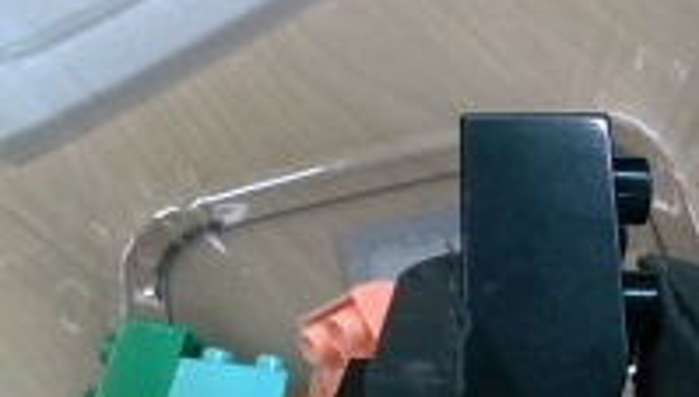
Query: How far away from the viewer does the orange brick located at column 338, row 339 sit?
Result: approx. 19.1 centimetres
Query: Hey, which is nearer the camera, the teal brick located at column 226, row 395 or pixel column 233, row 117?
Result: the teal brick located at column 226, row 395
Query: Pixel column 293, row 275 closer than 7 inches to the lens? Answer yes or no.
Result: no
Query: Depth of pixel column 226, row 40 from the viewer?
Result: approx. 30.6 centimetres
